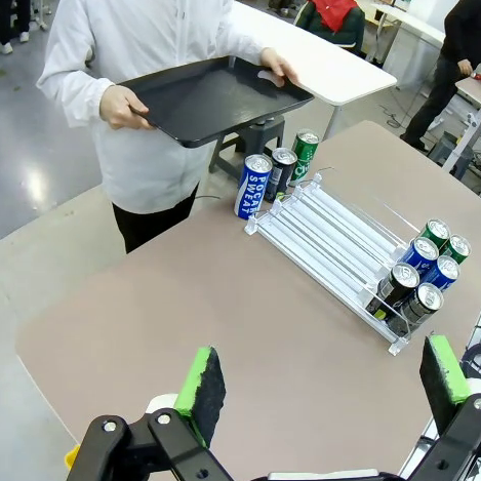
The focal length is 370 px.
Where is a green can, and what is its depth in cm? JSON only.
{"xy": [306, 144], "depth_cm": 76.9}
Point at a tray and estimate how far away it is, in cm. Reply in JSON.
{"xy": [203, 101], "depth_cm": 70.3}
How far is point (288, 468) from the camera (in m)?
0.476
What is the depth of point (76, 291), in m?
0.549
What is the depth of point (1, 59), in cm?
237.7
